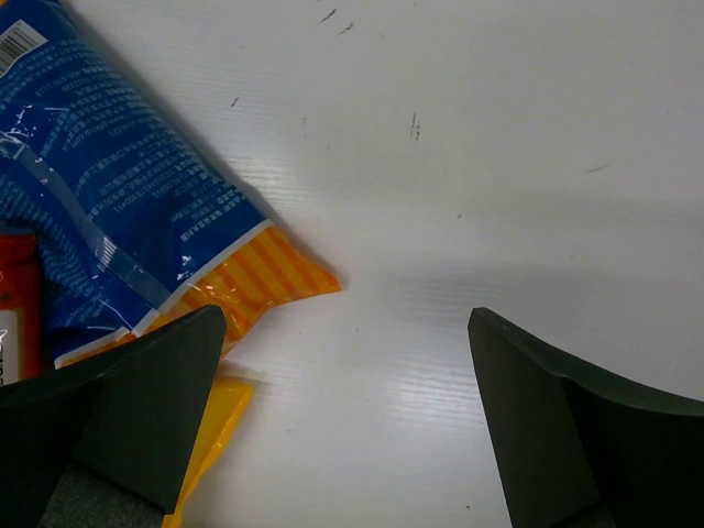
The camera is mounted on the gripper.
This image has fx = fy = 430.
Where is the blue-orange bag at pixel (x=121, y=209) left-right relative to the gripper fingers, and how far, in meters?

0.121 m left

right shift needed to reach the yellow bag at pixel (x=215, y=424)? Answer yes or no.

no

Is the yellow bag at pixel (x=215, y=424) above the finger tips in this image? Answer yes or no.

no

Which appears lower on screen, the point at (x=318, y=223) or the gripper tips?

the gripper tips

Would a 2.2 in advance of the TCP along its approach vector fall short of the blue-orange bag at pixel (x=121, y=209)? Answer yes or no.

yes

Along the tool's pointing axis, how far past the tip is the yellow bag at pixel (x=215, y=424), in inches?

around 0.8 in

